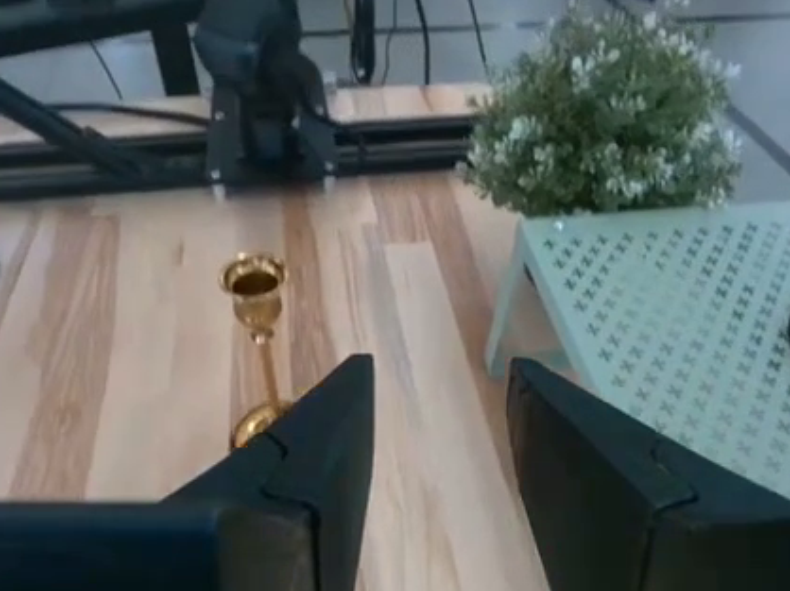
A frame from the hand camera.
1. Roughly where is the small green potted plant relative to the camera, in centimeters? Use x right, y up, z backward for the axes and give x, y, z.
13.6, 8.5, -38.0
